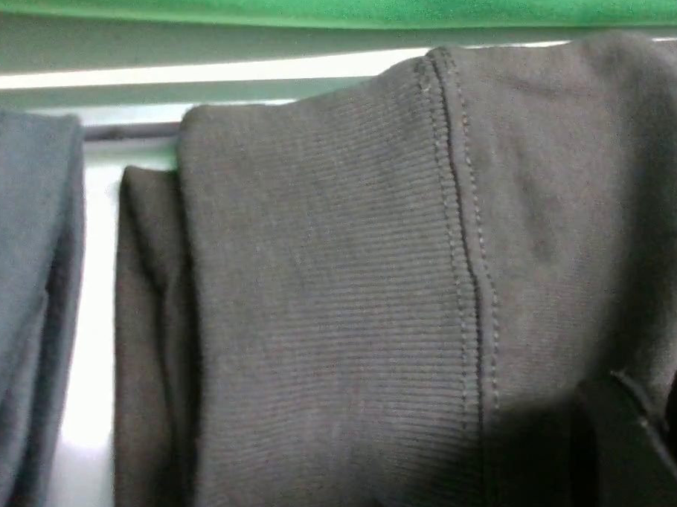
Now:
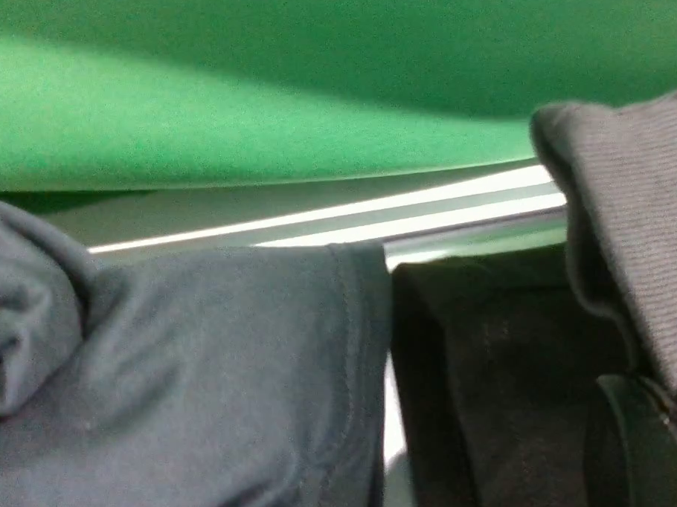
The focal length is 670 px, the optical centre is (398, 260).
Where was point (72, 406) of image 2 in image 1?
out of view
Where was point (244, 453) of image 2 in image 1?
out of view
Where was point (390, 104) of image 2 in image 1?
out of view
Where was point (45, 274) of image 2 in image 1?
out of view
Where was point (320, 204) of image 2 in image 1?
[30, 60]
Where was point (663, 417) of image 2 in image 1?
on the gripper
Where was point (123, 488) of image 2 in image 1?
out of view
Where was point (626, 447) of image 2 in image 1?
on the gripper
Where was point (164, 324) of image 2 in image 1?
out of view
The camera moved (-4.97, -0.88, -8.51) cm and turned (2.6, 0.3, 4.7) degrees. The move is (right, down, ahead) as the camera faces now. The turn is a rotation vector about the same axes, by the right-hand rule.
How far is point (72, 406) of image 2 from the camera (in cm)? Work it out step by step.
Match in image 1: out of view, so can't triangulate
Estimated depth ~ 13.0 cm
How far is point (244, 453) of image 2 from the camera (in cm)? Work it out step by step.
Match in image 1: out of view, so can't triangulate
Estimated depth ~ 14.0 cm
